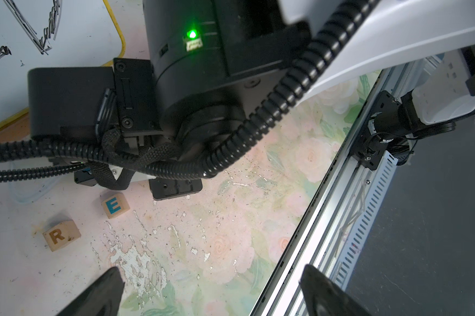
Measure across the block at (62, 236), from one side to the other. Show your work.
Physical span: about 3.2 cm
Edge pixels: (56, 225), (67, 244)
Apparent span = sqrt((67 - 56)^2 + (244 - 225)^2) = 22 px
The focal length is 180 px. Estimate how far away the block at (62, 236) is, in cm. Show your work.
Distance from the camera = focal length * physical span / apparent span = 180 * 3.2 / 22 = 26.2 cm
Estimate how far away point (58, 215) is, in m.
0.298
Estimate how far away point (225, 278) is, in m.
0.330
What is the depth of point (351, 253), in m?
0.382
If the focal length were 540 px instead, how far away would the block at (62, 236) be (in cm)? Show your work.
Distance from the camera = focal length * physical span / apparent span = 540 * 3.2 / 22 = 78.5 cm
